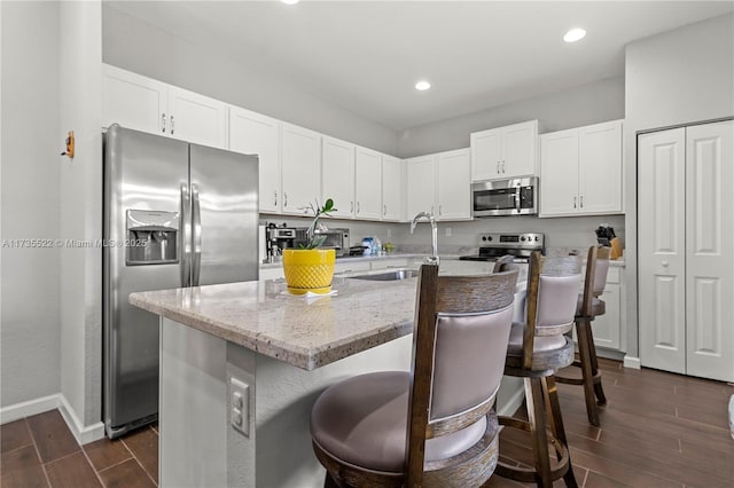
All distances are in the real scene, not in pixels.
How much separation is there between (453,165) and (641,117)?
2035 mm

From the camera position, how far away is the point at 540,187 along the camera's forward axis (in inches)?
162

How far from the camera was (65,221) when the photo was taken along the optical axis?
7.98 feet

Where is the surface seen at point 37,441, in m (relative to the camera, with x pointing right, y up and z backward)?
(-1.87, -1.12, -2.07)

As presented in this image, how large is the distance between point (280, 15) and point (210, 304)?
2.74 metres

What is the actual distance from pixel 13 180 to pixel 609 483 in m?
3.79

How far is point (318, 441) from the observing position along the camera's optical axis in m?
0.84

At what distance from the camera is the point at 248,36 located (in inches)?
126

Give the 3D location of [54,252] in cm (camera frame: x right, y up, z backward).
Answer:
(-216, -6, -252)

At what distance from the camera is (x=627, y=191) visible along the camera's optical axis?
3.30m

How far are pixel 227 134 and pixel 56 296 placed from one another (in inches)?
68.8

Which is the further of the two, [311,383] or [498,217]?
[498,217]

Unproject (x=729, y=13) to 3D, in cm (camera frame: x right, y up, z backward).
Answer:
(287, 182, -288)

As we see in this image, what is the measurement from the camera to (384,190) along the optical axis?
16.3 feet

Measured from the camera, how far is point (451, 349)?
716mm

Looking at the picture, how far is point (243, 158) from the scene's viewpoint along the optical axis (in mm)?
2695

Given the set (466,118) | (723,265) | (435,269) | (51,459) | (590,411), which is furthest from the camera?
(466,118)

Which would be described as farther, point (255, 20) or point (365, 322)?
point (255, 20)

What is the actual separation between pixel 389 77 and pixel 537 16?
1540 millimetres

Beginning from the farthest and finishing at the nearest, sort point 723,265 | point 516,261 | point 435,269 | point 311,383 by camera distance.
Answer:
point 516,261 > point 723,265 > point 311,383 > point 435,269

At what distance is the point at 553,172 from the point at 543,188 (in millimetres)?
198

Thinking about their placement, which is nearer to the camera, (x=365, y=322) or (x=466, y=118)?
(x=365, y=322)

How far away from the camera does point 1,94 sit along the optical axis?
7.65 ft
